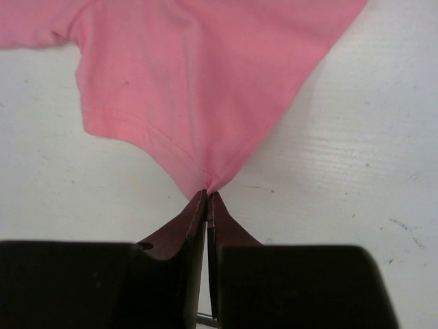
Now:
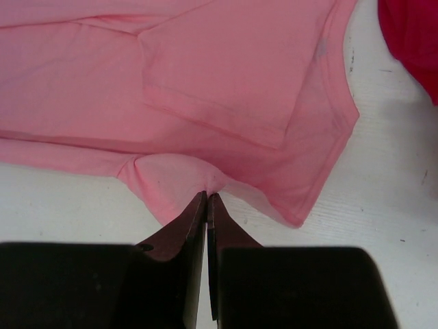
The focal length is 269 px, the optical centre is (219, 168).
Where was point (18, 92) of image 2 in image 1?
out of view
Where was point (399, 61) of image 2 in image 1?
out of view
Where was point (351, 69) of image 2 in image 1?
out of view
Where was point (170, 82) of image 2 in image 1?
out of view
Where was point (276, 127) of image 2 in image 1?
out of view
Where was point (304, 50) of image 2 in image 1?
out of view
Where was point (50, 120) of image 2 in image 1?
out of view
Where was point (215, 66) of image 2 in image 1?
out of view
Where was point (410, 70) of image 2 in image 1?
out of view
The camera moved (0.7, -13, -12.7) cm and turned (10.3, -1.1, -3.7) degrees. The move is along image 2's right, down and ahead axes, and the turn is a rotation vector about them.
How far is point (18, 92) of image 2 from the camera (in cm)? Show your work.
Match in image 1: out of view, so can't triangulate
Depth by eye ≈ 34.9 cm
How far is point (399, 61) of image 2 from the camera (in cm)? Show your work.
Match in image 1: out of view, so can't triangulate
Depth by eye ≈ 25.0 cm
